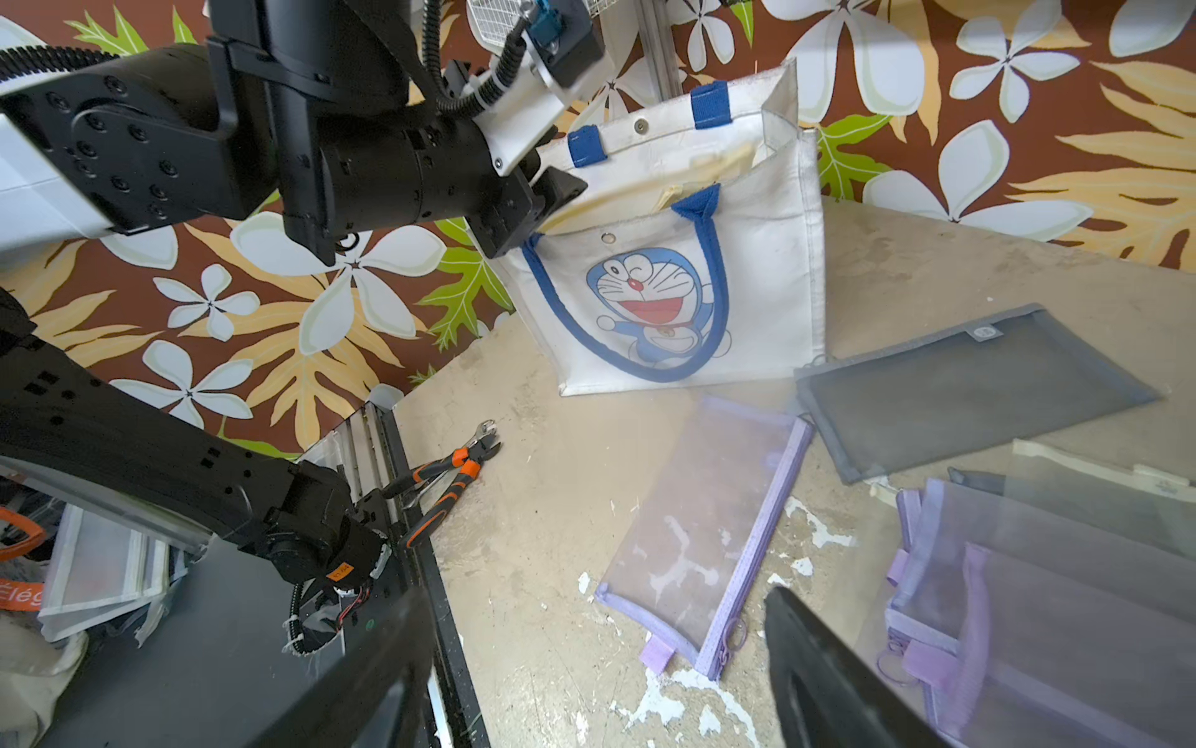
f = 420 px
1. Teleop here, how wide is the purple pencil pouch near column 683, row 570 so I can set the jaws? Measure in cm. Return JSON.
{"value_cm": 12}
2. how far the purple pencil pouch near column 683, row 570 from the canvas bag near column 666, row 287
Measure in cm. Return JSON.
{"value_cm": 24}
3. How far is the grey pouch near column 1003, row 378 to the pliers near column 483, row 445? Measure in cm. Return JSON.
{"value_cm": 54}
4. how long is the thing, the purple pencil pouch near column 683, row 570
Measure in cm. Return JSON.
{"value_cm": 24}
